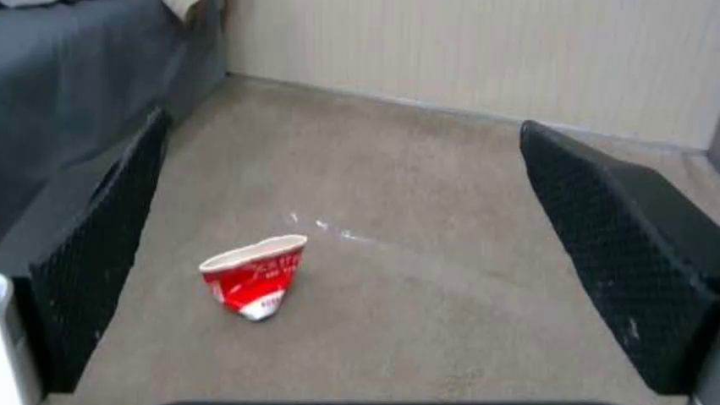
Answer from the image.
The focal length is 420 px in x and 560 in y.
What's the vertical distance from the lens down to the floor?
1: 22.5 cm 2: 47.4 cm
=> 2
